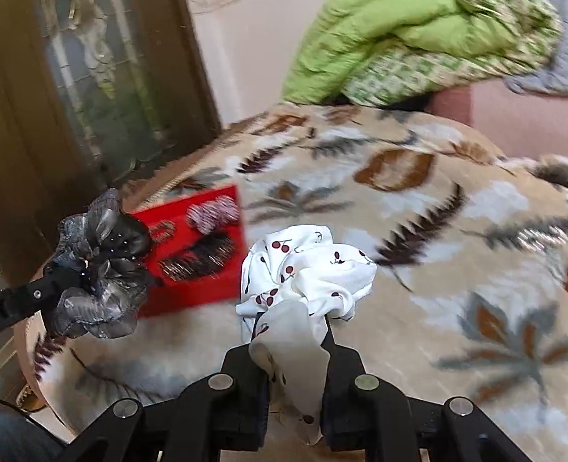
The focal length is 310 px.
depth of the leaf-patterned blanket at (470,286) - 29.4 centimeters
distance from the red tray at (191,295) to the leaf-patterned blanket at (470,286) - 31.1 centimeters
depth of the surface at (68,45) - 66.4 centimeters
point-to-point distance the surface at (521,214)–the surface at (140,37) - 119.6 centimeters
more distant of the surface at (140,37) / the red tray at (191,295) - The surface at (140,37)
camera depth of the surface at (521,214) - 36.0 centimeters
